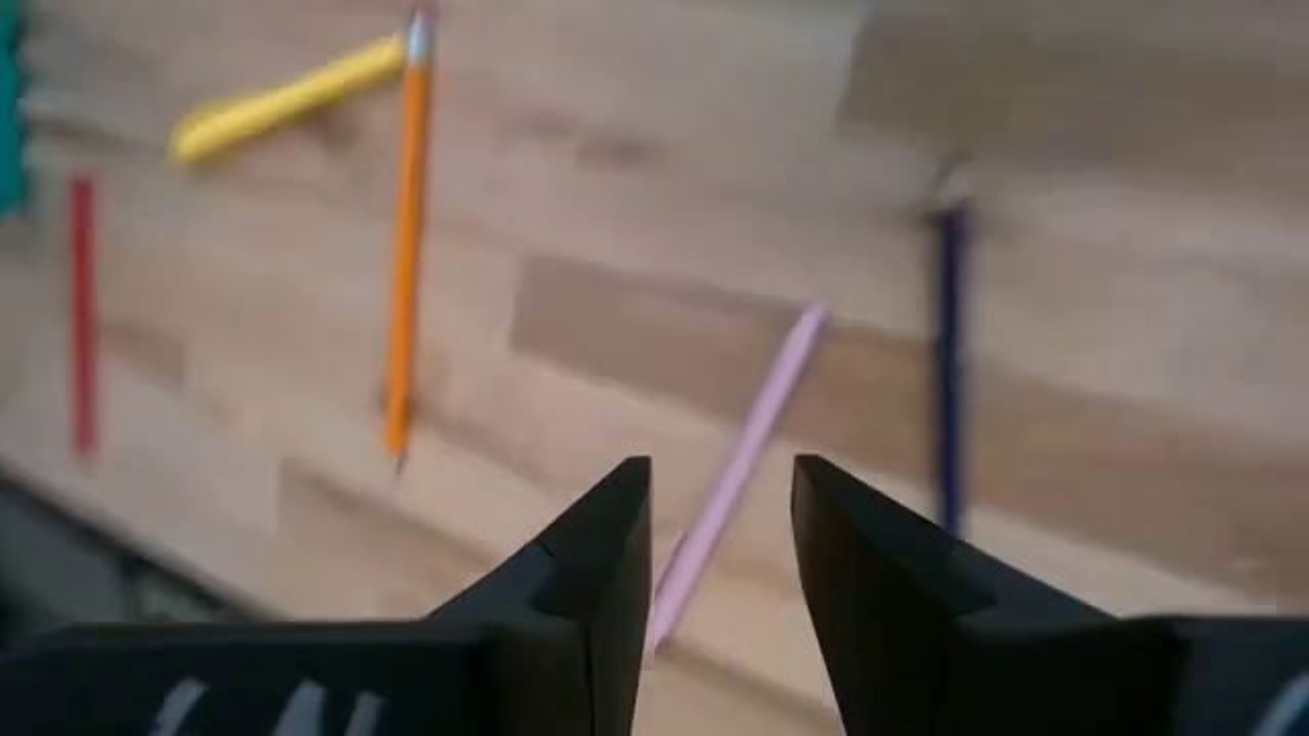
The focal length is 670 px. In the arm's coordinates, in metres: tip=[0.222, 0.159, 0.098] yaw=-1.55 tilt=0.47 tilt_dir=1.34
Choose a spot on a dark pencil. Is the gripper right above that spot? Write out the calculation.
Dark pencil: pixel (948, 348)
Spot straight below the gripper: (862, 347)
Error right in the picture ≈ 0.026 m
Error up in the picture ≈ 0.002 m
Picture right, in the arm's axes = (cos(yaw), sin(yaw)) = (cos(-1.55), sin(-1.55)) = (0.021, -1.000)
Picture up, in the arm's axes = (-sin(yaw), cos(yaw)) = (1.000, 0.021)
Move = error right * picture right + error up * picture up = 0.026 * (0.021, -1.000) + 0.002 * (1.000, 0.021) = (0.003, -0.026) m
Target = tip + move = (0.222, 0.159) + (0.003, -0.026) = (0.225, 0.133) m
Distance to move = sqrt(0.003^2 + (-0.026)^2) = 0.026 m
Lined up (within 0.02 m)? 0.026 >= 0.02, so no
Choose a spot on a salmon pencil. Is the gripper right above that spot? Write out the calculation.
Salmon pencil: pixel (745, 461)
Spot straight below the gripper: (862, 347)
Error right in the picture ≈ -0.034 m
Error up in the picture ≈ -0.041 m
Picture right, in the arm's axes = (cos(yaw), sin(yaw)) = (cos(-1.55), sin(-1.55)) = (0.021, -1.000)
Picture up, in the arm's axes = (-sin(yaw), cos(yaw)) = (1.000, 0.021)
Move = error right * picture right + error up * picture up = -0.034 * (0.021, -1.000) + (-0.041) * (1.000, 0.021) = (-0.042, 0.033) m
Target = tip + move = (0.222, 0.159) + (-0.042, 0.033) = (0.180, 0.192) m
Distance to move = sqrt((-0.042)^2 + 0.033^2) = 0.053 m
Lined up (within 0.02 m)? 0.053 >= 0.02, so no
